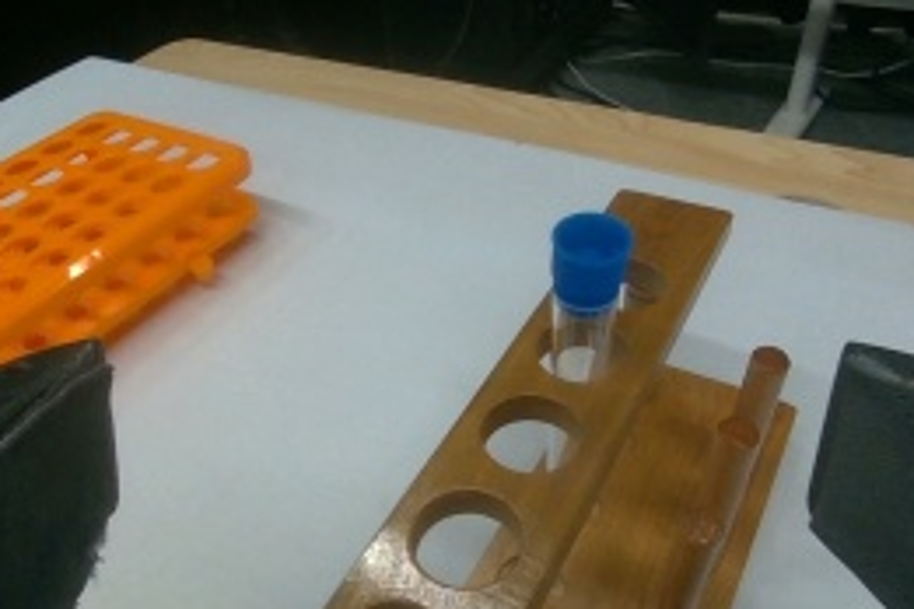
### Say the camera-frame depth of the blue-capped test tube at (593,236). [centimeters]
16.2

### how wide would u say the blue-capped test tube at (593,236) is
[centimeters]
1.3

